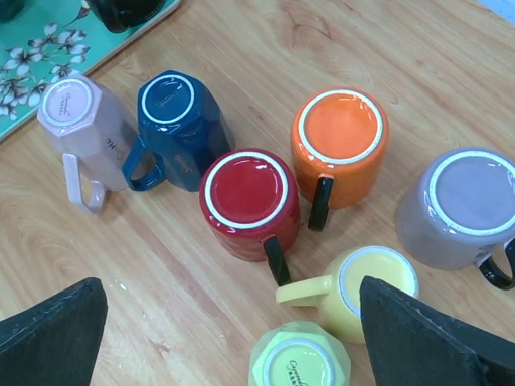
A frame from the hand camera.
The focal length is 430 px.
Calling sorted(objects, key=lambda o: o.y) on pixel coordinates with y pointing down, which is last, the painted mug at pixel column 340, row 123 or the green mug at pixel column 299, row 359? the green mug
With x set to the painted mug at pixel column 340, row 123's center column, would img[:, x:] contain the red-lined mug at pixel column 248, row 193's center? no
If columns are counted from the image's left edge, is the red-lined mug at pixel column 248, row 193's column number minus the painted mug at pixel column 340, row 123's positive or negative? negative
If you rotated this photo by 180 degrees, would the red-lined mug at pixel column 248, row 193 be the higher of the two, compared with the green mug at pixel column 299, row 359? no
